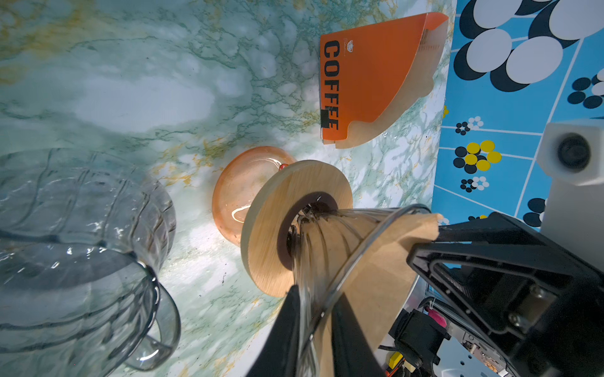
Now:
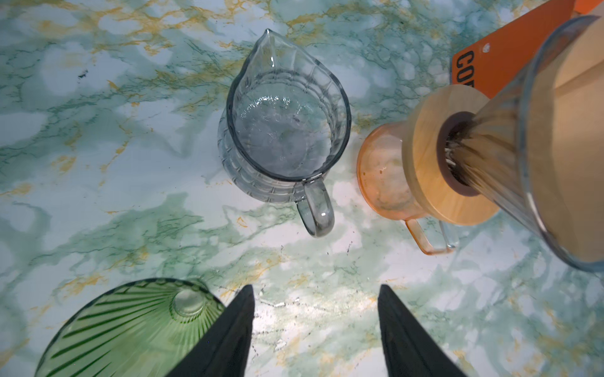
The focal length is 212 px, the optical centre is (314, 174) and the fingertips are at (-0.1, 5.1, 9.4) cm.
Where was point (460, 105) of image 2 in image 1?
[313, 187]
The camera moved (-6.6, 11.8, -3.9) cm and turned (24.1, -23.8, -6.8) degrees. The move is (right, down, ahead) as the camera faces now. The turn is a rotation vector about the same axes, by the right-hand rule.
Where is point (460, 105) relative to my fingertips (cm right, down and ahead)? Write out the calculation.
Match in image 1: (313, 187)
Lens distortion: small
Corrected for the turn = (313, 187) rotated by (-24.1, 23.8, 6.8) degrees = (406, 298)
Parallax in y = 298 - 105 = 193 px
Pixels from centre = 298 - 174 = 124 px
Depth = (focal length · move down - pixels from centre · move ahead) / parallax = (212 · 11.8 - 124 · (-3.9)) / 193 = (2501.6 - (-483.6)) / 193 = 2985.2 / 193 = 15.5 cm
Right of the camera ≈ 10.6 cm
Down from the camera ≈ -4.6 cm
From the fingertips = (right, down, depth) - fingertips = (10.6, -4.6, 15.5) - (-0.1, 5.1, 9.4) = (10.7, -9.7, 6.1) cm
Would the fingertips close on that exact spot? no
